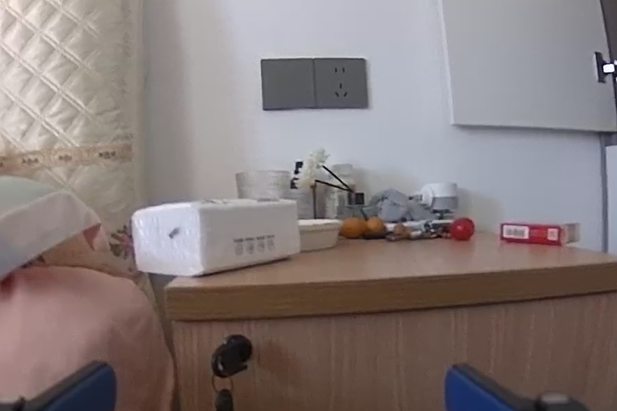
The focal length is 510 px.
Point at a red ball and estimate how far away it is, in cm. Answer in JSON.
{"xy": [461, 226], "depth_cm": 60.3}
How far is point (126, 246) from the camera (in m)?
0.69
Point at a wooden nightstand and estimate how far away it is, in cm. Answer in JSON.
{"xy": [399, 272], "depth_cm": 38.6}
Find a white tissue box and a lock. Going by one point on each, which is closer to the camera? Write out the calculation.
White tissue box: pixel (217, 235), depth ≈ 41.1 cm
Lock: pixel (230, 356), depth ≈ 35.5 cm
Comparison: 35.5 < 41.1
Closer to the camera: lock
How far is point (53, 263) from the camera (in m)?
0.55
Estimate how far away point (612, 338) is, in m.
0.38
